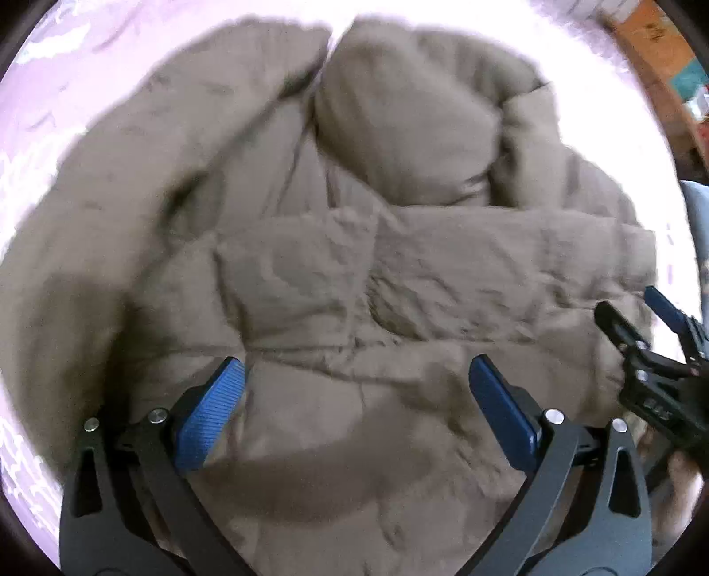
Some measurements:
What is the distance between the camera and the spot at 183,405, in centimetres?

About 7.1 cm

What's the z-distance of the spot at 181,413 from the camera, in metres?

About 0.067 m

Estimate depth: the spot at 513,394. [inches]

About 3.0 in

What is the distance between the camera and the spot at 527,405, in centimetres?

About 7.0 cm

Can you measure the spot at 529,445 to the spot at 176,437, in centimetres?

About 10.2 cm

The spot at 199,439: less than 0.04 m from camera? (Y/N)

N

